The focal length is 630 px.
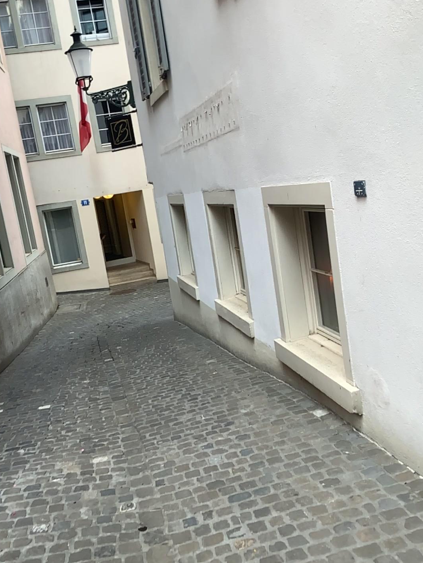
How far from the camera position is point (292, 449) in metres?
3.59

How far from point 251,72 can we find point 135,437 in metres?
2.59

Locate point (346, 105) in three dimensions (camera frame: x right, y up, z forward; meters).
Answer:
(0.64, 0.84, 3.03)

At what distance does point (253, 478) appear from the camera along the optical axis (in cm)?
331

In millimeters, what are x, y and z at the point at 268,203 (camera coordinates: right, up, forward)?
(433, 592, 4806)

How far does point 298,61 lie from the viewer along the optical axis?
3456 millimetres

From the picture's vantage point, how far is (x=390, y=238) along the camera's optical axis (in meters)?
2.88

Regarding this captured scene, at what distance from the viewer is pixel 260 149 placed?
14.7ft

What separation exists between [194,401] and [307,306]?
118 centimetres

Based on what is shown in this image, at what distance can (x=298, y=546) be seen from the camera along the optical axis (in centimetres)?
261

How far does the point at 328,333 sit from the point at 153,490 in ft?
5.38

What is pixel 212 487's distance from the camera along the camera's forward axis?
3297 millimetres

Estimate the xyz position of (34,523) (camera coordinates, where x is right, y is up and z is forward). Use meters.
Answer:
(-0.89, -1.22, 3.16)

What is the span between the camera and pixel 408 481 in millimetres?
2954

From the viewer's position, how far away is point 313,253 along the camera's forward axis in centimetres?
445
